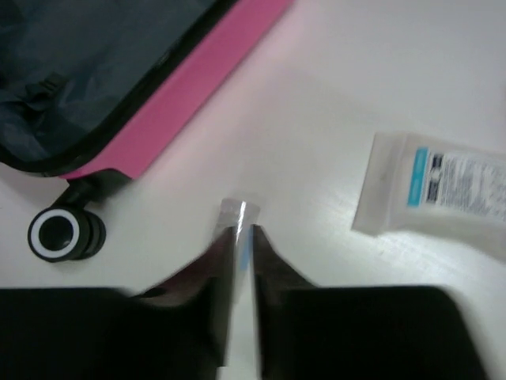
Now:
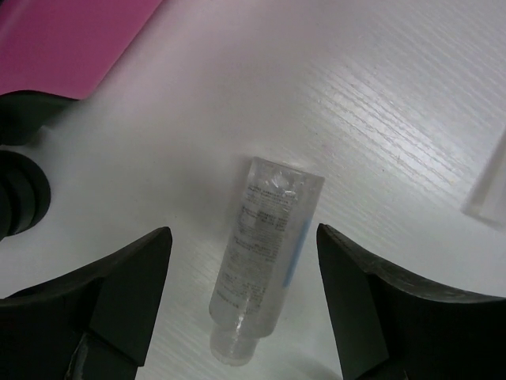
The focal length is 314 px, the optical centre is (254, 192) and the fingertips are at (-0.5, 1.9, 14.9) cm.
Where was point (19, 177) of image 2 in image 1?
[94, 221]
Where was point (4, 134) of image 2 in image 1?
[93, 193]
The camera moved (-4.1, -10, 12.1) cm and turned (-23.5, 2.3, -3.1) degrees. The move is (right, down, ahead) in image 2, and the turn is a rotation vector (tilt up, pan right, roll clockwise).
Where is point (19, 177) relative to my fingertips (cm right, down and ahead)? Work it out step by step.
Same point in image 1: (94, 221)
Lens distortion: small
With the camera's turn undone = (94, 221) rotated by (23.5, -2.3, 3.1) degrees = (70, 78)
Disparity in y = 78 − 177 = -99 px
Pixels from centre = 78 − 192 = -114 px
Depth = (focal length × move down − pixels from centre × move ahead) / disparity = (314 × (-10) − (-114) × 12.1) / (-99) = (-3140 − (-1379.4)) / (-99) = -1760.6 / (-99) = 17.8 cm
Right of the camera ≈ -13.6 cm
Down from the camera ≈ -0.8 cm
From the fingertips = (right, down, depth) − fingertips = (-13.6, -0.8, 17.8) − (-0.5, 1.9, 14.9) = (-13.1, -2.7, 2.9) cm
Between the fingers? no
